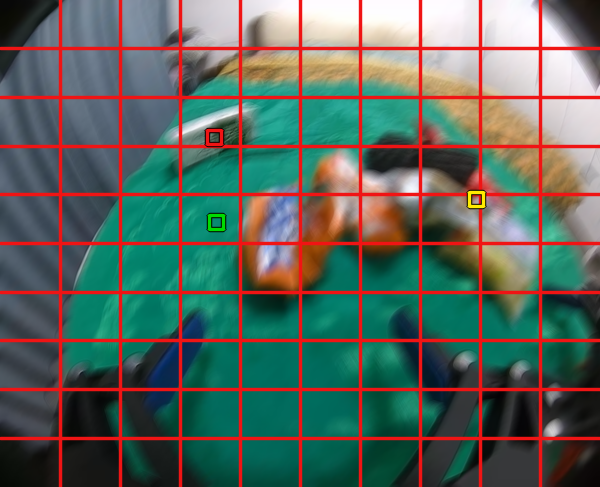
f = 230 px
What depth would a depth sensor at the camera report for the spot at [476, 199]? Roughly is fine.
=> 17 centimeters.
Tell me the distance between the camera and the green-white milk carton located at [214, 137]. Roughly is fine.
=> 26 centimeters.
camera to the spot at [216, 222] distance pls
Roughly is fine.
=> 20 centimeters.
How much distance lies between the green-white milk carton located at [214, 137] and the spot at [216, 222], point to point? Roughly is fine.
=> 14 centimeters.
